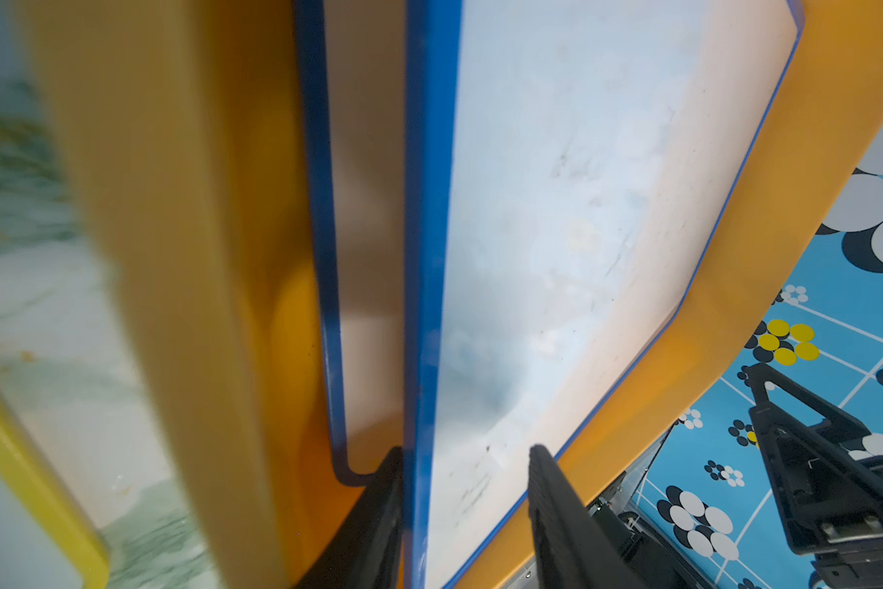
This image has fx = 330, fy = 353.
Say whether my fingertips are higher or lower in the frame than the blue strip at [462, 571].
higher
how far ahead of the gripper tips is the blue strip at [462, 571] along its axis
0.8 cm
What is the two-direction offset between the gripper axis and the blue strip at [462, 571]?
0.1 cm right / 7.7 cm down
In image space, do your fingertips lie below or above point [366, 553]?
above
